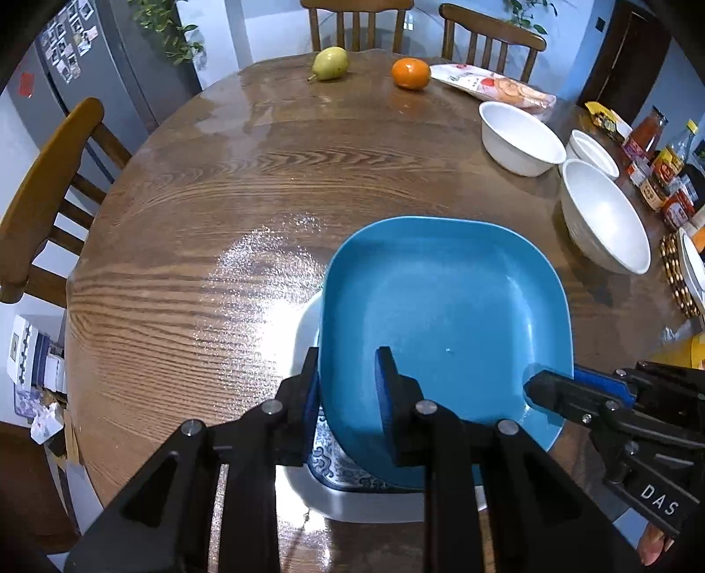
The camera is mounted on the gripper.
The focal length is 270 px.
Given the round wooden counter at pixel (x=211, y=211) and the square blue plate at pixel (x=445, y=326), return the one closer to the camera.
the square blue plate

Given point (x=350, y=165) and point (x=154, y=315), return the one closer to the camera.
point (x=154, y=315)

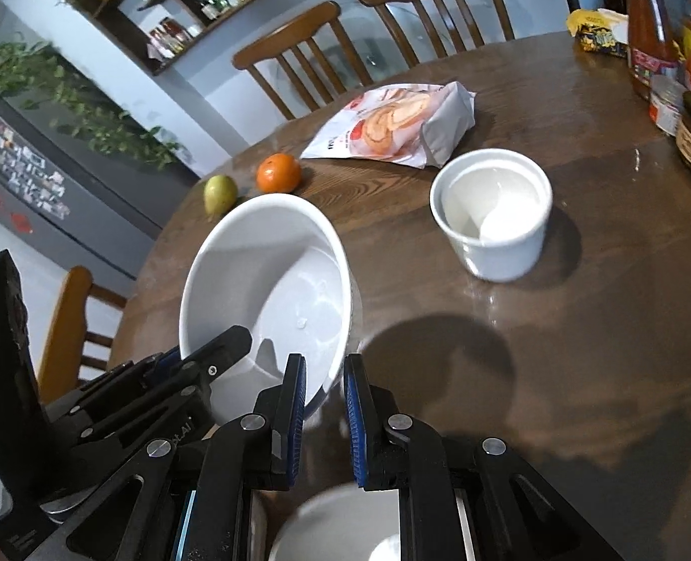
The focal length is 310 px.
Given the large white bowl at pixel (x=271, y=262) and point (x=228, y=139), return the one closer to the camera.
the large white bowl at pixel (x=271, y=262)

Given point (x=361, y=440) and point (x=129, y=126), return the one closer to the camera.
point (x=361, y=440)

